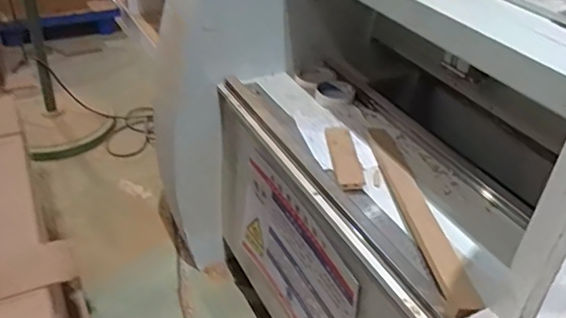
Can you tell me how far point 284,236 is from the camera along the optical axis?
3.371ft

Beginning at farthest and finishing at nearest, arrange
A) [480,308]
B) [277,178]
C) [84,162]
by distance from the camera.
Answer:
[84,162] > [277,178] > [480,308]

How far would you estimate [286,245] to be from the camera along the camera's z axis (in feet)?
3.364

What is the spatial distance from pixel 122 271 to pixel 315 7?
2.918ft

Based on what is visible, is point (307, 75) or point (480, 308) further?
point (307, 75)

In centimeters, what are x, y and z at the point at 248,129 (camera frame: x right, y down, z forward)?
(-6.7, -5.7, 100.6)

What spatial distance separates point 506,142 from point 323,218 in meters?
0.436

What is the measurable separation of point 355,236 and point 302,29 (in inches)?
19.80

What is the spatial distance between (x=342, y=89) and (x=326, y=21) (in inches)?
6.24

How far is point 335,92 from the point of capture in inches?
42.54

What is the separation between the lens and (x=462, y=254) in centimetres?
75.5

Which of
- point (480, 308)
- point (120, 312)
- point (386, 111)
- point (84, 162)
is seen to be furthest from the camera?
point (84, 162)

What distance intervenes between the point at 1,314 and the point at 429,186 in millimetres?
657

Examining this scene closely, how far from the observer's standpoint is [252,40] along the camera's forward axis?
108.3 centimetres

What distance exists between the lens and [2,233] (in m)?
0.459

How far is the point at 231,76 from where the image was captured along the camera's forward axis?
111.4cm

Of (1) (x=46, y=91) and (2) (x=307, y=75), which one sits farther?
(1) (x=46, y=91)

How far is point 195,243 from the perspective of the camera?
1.353m

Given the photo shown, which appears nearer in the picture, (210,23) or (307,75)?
(210,23)

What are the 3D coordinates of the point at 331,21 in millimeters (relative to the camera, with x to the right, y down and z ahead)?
(105, -299, 1126)

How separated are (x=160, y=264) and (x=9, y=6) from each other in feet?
3.834

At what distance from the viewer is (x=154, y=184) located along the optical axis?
1647mm

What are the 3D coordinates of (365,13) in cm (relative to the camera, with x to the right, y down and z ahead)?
(18.4, -32.4, 115.3)
